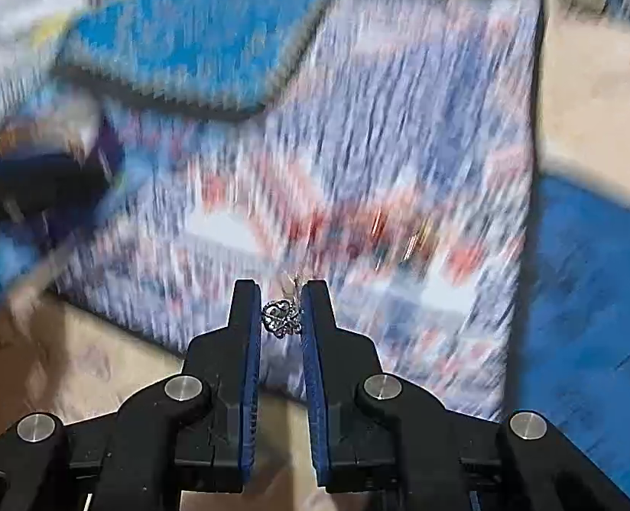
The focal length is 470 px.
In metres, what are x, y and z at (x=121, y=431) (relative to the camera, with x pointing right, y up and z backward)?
(-0.030, -0.029, -0.068)

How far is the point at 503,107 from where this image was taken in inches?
8.61

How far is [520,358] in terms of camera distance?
0.142 meters

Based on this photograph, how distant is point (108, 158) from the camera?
0.804 ft

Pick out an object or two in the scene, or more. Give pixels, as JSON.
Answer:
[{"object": "small silver filigree ornament", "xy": [281, 318]}]

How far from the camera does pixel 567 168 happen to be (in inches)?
7.56

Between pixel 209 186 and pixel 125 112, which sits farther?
pixel 125 112

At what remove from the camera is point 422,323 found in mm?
156

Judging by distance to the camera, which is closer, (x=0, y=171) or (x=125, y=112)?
(x=0, y=171)

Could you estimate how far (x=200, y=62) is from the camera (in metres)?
0.311

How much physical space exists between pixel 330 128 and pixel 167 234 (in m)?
0.086

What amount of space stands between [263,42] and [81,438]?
0.301 metres

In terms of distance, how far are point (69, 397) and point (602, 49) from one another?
0.359 meters

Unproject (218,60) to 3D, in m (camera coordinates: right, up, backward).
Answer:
(-0.068, 0.137, -0.309)

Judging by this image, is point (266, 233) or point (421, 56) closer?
point (266, 233)

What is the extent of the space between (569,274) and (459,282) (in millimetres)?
45

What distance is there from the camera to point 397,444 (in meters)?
0.072

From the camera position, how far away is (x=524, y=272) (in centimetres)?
16.5
